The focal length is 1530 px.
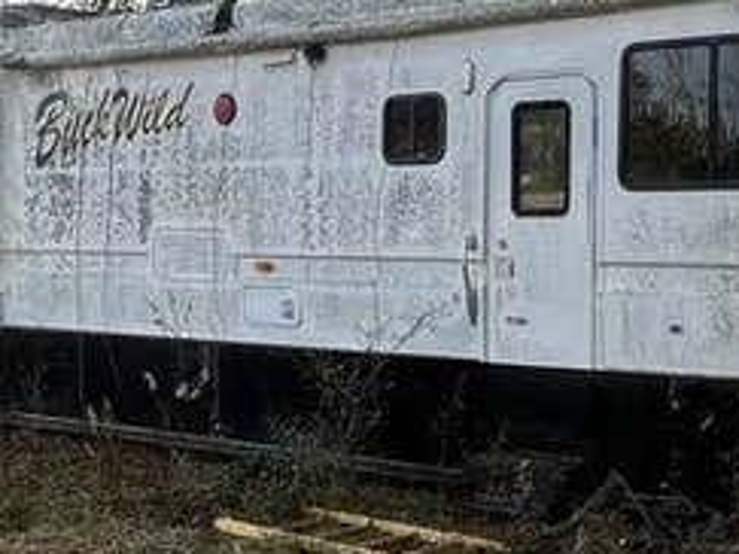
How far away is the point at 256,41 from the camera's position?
9.16 m

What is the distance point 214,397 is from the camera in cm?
962

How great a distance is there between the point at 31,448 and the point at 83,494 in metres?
1.83

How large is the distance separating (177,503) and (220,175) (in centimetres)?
216

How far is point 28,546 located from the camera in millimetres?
7521

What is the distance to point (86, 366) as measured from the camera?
10.5 metres

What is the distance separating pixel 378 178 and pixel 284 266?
929 mm

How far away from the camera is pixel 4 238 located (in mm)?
10992

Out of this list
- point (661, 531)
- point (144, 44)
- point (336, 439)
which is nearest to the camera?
point (661, 531)

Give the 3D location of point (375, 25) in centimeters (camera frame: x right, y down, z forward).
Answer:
(4, -139, 851)

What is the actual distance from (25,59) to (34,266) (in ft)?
4.60

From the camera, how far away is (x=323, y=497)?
813 cm

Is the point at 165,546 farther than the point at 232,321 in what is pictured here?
No

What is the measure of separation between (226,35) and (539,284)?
280 cm

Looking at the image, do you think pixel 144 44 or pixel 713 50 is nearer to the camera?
pixel 713 50

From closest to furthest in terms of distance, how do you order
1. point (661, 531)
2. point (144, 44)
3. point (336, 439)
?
1. point (661, 531)
2. point (336, 439)
3. point (144, 44)

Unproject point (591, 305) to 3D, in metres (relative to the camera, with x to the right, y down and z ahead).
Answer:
(1.09, 0.14, 7.46)

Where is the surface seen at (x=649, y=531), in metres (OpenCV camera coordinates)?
(1.26, 1.15, 6.85)

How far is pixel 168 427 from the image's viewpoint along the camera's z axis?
32.9 ft

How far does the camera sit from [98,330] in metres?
10.3

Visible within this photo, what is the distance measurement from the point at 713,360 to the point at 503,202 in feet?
4.83

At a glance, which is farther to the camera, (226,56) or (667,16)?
(226,56)

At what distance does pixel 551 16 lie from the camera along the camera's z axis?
25.0 ft
